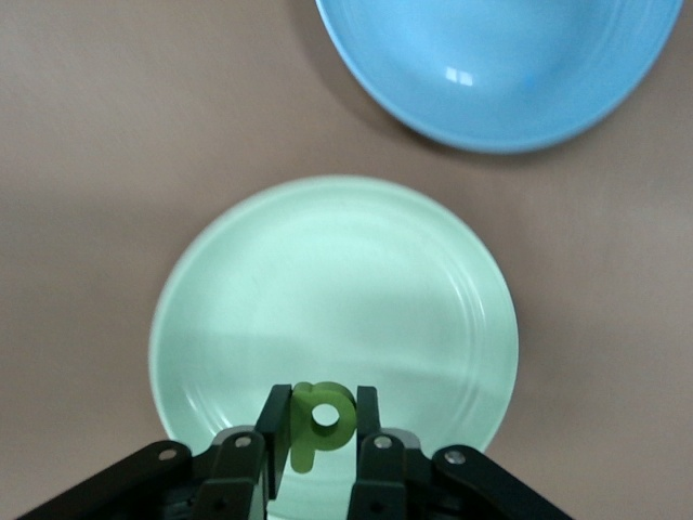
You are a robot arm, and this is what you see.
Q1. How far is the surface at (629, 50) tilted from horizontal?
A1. Around 39°.

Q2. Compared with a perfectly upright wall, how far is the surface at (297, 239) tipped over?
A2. Around 66°.

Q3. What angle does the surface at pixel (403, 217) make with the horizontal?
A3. Around 41°.

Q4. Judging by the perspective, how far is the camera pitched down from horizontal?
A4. Around 81°.

